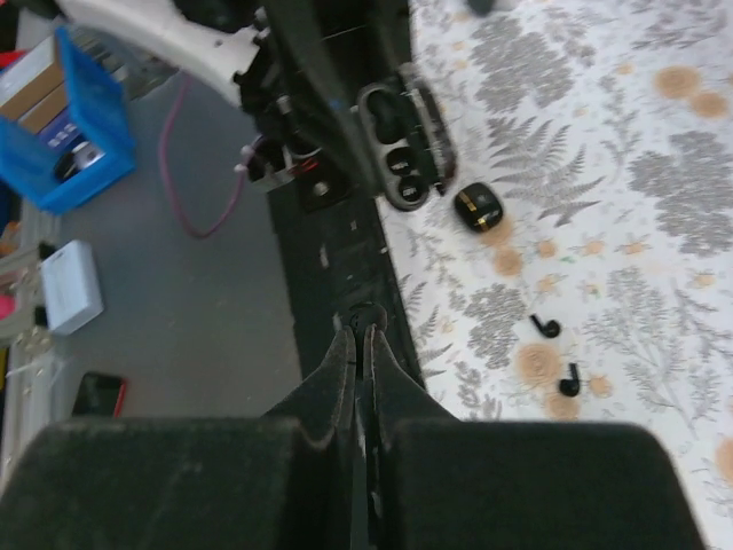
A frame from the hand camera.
Which object lies further away from the lens, the point at [439, 93] or the point at [422, 525]? point at [439, 93]
Where in the image do you see the grey floor, and how far from the camera (in inches)? [172, 309], 23.2 inches
